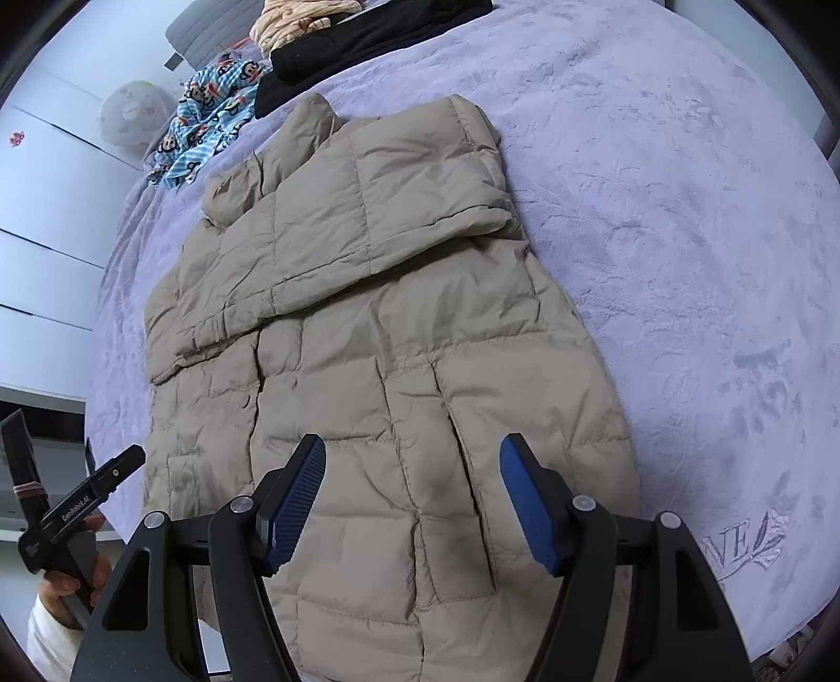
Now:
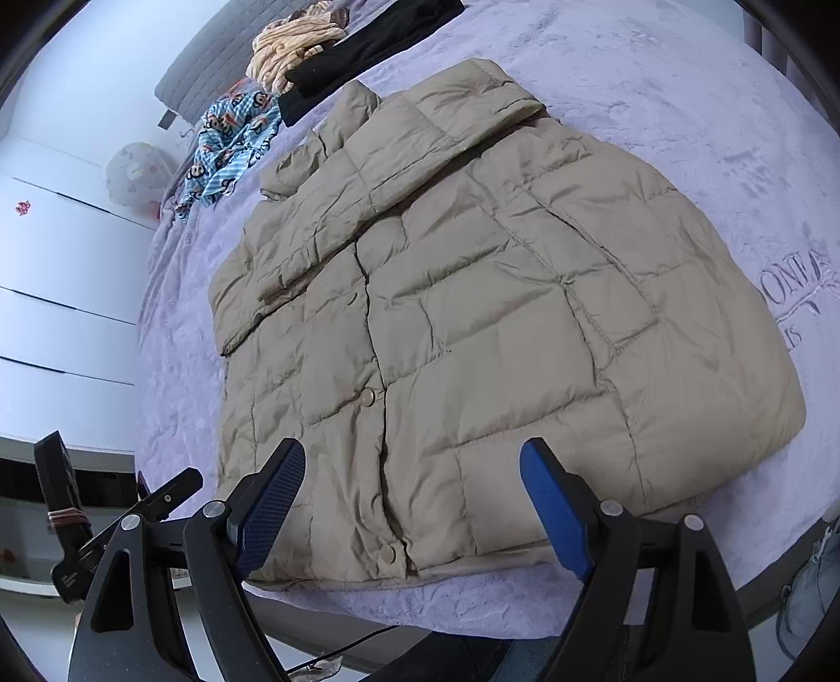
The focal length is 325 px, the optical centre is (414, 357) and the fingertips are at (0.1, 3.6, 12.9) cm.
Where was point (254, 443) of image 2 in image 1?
[169, 488]
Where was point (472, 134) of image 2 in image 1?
[391, 252]
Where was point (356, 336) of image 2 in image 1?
[239, 454]
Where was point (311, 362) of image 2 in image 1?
[205, 456]
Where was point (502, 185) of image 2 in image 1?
[406, 341]
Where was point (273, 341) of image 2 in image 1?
[186, 401]
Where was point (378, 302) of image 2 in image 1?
[261, 428]
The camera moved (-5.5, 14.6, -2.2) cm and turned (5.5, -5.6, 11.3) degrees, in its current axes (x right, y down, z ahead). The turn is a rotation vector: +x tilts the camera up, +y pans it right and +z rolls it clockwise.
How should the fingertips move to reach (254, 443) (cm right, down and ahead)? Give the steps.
Match in image 1: (169, 488)
Lens distortion: too large to triangulate
Estimated depth ≈ 31.0 cm
Right of the camera ≈ -17.1 cm
Down from the camera ≈ 9.2 cm
From the fingertips = (right, down, depth) − fingertips = (-17.1, 9.2, 31.0) − (0.1, 3.6, 12.9) = (-17.2, 5.6, 18.1) cm
Between the fingers? no
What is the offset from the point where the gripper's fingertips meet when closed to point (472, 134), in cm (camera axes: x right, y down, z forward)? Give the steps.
Match in image 1: (391, 252)
Lens distortion: too large to triangulate
Estimated depth ≈ 23.3 cm
Right of the camera ≈ 5.1 cm
Down from the camera ≈ -19.7 cm
From the fingertips = (right, down, depth) − fingertips = (5.1, -19.7, 23.3) − (0.1, 3.6, 12.9) = (5.0, -23.3, 10.4) cm
Between the fingers? no
